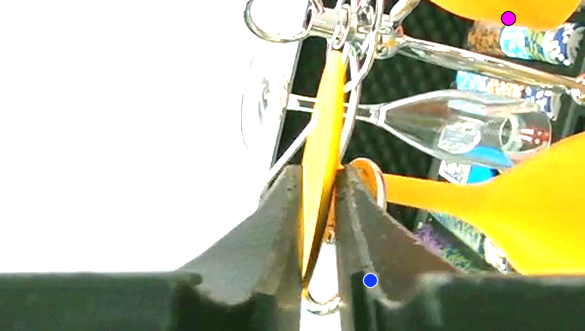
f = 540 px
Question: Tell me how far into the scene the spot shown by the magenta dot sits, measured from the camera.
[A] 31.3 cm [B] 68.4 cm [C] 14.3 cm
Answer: A

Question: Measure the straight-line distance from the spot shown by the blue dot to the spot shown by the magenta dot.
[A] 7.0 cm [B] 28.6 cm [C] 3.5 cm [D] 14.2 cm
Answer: B

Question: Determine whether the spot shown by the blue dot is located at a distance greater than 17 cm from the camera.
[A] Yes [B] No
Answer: B

